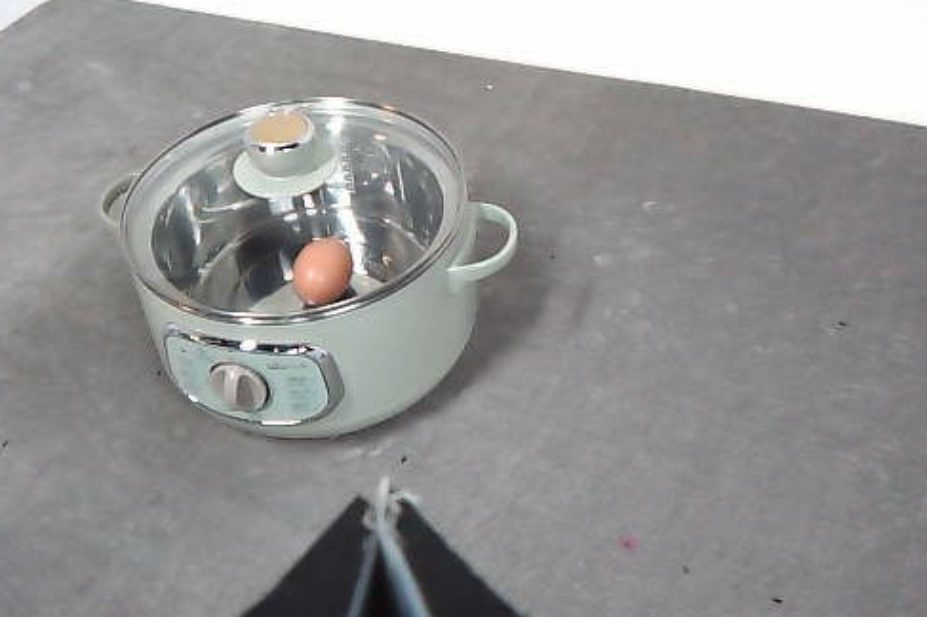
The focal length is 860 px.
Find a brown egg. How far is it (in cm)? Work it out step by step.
Pixel: (324, 261)
Edge pixels: (294, 271), (351, 271)
Size in pixels = 351 - 294 = 57 px
True size ≈ 4.2 cm
Distance from the camera = focal length · true size / size in pixels = 860 · 4.2 / 57 = 63.4 cm
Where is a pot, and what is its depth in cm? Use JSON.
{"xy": [214, 223], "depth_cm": 66.0}
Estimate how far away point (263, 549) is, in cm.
56.2
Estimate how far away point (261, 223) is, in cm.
67.2
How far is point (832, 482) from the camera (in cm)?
55.5
